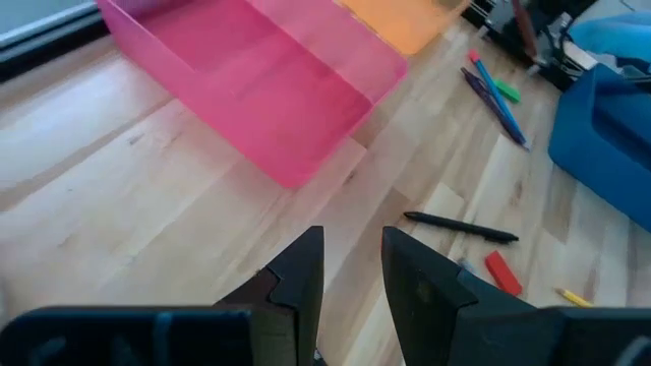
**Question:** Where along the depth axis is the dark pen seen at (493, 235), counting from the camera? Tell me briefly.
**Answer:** Estimated at 36 centimetres.

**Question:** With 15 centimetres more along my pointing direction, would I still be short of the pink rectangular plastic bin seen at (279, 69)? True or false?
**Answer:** true

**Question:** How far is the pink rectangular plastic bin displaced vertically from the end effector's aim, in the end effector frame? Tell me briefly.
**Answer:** It's 5 centimetres up.

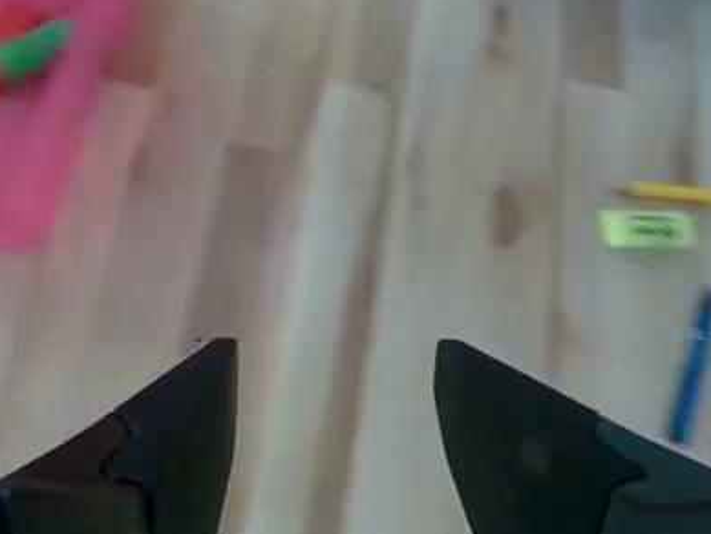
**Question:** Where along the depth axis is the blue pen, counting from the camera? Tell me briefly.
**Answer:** Estimated at 31 centimetres.

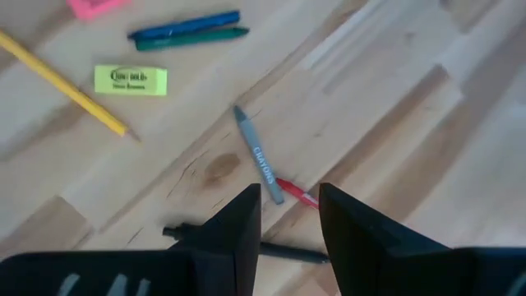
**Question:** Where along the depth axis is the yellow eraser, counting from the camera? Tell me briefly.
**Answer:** Estimated at 20 centimetres.

